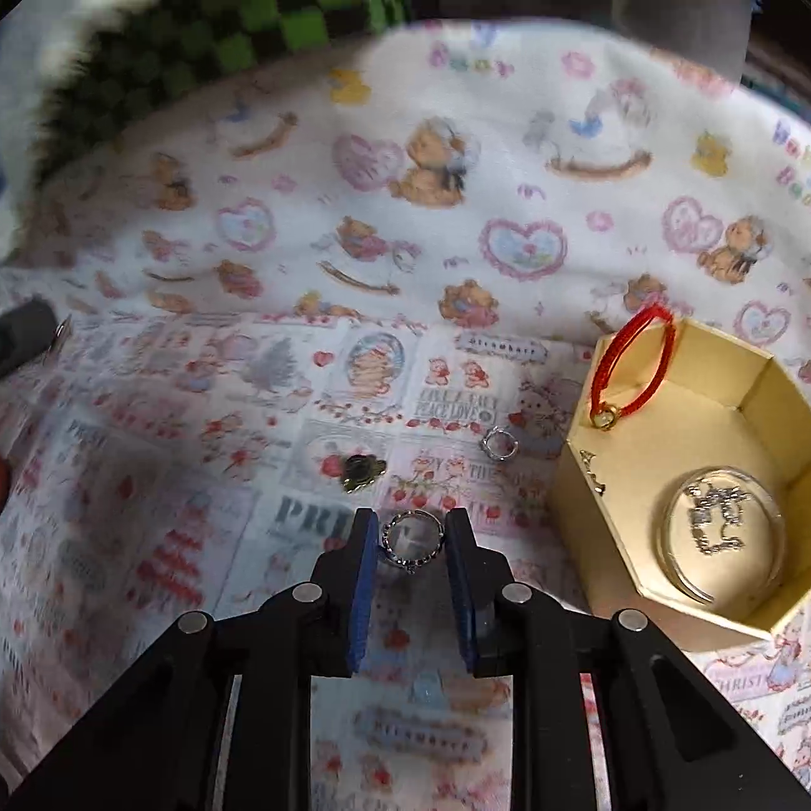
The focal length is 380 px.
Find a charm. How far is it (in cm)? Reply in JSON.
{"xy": [360, 471], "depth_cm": 15.1}
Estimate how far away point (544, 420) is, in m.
0.15
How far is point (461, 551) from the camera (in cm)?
9.7
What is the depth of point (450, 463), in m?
0.15
